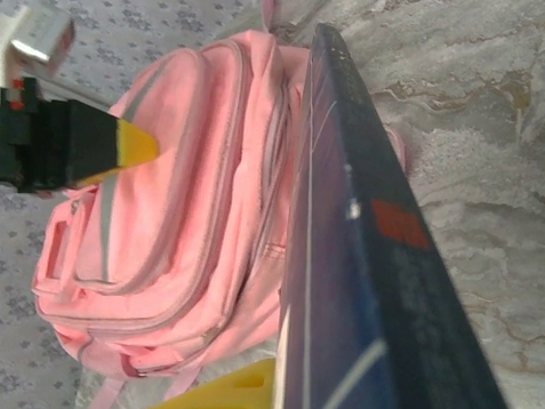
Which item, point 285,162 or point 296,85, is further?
point 296,85

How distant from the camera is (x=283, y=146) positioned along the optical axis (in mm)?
323

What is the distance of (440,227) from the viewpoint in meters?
0.281

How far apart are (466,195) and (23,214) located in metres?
0.767

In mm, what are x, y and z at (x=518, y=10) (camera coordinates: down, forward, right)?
(-128, 283, 162)

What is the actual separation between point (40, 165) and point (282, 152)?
164mm

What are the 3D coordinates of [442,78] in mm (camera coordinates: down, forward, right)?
(-92, 317, 124)

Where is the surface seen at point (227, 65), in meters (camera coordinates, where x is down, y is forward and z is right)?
(-0.110, 0.358, -0.035)

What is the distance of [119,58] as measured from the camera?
2.712 ft

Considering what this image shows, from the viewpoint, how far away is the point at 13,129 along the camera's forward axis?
285 millimetres

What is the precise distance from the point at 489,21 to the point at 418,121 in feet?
0.270

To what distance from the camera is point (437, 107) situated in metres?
0.313

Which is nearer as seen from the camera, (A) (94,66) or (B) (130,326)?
(B) (130,326)

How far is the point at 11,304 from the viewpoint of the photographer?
29.54 inches

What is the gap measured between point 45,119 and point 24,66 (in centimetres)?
4.6

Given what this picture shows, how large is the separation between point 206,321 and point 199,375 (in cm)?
14.0

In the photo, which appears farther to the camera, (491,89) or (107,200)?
(107,200)

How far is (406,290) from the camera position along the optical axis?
4.9 centimetres

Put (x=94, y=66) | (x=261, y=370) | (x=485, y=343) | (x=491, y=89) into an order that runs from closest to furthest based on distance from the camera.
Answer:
(x=261, y=370) → (x=485, y=343) → (x=491, y=89) → (x=94, y=66)

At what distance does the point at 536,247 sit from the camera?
9.02 inches

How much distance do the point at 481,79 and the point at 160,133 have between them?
0.240 meters

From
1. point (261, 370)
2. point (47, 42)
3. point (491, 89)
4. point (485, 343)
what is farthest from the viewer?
point (47, 42)

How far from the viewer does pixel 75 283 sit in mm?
392
